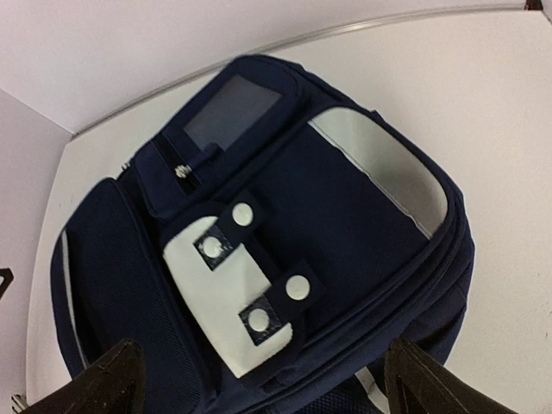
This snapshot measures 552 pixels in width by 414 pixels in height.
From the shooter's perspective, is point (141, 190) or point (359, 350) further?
point (141, 190)

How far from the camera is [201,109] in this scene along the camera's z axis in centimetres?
27.8

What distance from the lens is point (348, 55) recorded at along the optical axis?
0.379m

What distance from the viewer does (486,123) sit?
26.5 centimetres

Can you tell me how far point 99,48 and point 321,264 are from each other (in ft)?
1.920

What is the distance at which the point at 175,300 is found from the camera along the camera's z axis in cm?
20.4

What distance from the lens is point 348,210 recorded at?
0.175m

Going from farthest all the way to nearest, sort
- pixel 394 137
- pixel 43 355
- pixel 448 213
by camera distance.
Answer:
1. pixel 43 355
2. pixel 394 137
3. pixel 448 213

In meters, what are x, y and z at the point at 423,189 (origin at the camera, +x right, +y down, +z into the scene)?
(0.092, -0.011, 0.162)

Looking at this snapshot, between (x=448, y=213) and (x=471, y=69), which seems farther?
(x=471, y=69)

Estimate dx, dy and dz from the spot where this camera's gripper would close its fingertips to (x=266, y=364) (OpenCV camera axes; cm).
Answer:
(-0.4, 4.0, 6.3)

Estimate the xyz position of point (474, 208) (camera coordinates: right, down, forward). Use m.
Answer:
(0.203, 0.001, 0.247)

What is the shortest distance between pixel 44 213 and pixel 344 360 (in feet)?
2.704

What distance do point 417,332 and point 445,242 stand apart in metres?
0.062

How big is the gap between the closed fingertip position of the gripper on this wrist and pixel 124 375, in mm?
51

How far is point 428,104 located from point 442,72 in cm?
5.9

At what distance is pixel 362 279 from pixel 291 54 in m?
0.387

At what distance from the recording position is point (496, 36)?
11.29 inches

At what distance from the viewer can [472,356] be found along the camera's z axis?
7.98 inches

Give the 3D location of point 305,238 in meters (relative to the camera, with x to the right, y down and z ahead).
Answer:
(0.022, 0.019, 0.180)

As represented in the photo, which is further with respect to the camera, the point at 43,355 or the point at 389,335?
the point at 43,355

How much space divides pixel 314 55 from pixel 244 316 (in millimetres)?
384

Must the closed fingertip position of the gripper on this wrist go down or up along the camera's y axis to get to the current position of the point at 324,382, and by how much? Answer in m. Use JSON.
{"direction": "down", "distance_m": 0.057}

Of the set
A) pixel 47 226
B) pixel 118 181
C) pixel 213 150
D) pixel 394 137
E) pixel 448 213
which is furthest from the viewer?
pixel 47 226

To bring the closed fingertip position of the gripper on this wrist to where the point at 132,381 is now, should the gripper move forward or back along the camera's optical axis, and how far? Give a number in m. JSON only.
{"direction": "back", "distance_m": 0.023}

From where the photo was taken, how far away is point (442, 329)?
0.166 metres

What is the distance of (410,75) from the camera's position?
32.6 centimetres
